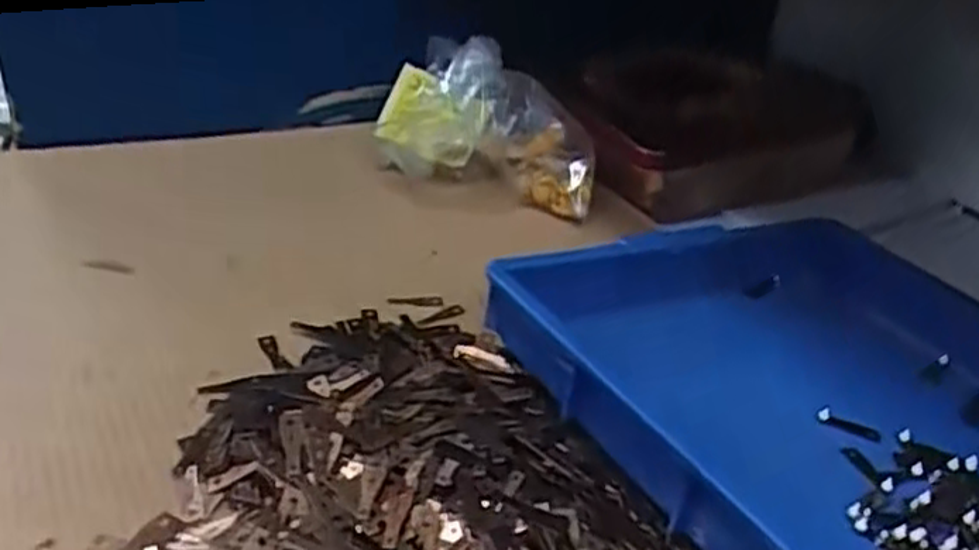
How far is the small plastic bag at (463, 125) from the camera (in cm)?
67.9
